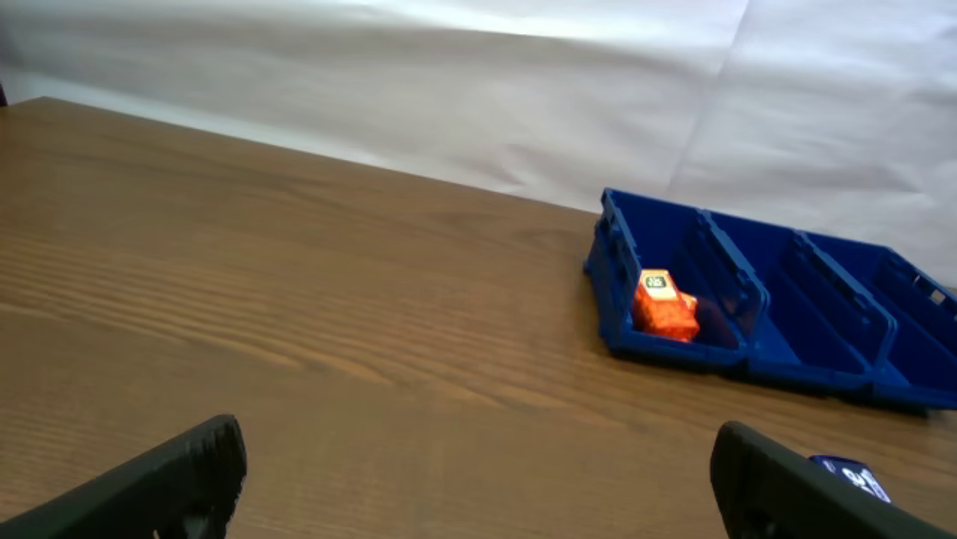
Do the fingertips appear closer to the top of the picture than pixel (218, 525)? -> yes
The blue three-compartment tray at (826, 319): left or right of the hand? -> right
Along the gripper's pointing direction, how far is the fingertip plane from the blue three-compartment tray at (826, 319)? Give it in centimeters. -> approx. 29.9 centimeters
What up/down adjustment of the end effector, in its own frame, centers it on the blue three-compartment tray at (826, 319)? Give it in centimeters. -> 14.8 centimeters down
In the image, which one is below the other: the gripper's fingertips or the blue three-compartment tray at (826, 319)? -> the gripper's fingertips
